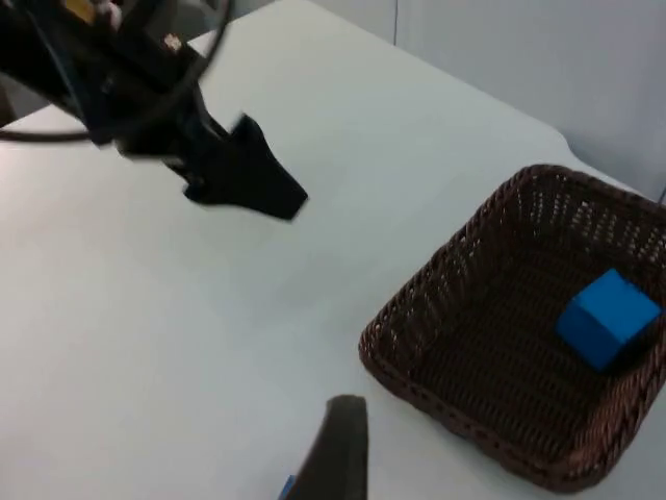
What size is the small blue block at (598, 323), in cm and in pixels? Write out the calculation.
Actual size ≈ 6.8 cm
Opposite edges: (574, 348), (635, 287)
Size in the image = √((635 - 574)² + (348 - 287)²) = 86 px
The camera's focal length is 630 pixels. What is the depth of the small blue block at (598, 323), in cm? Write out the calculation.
Distance from the camera = focal length × actual size / size in the image = 630 × 6.8 / 86 = 49.8 cm
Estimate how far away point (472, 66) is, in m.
0.785
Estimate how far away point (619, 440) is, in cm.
42.2
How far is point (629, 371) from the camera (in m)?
0.490
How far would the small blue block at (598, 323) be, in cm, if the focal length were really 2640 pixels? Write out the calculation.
Distance from the camera = focal length × actual size / size in the image = 2640 × 6.8 / 86 = 208.7 cm
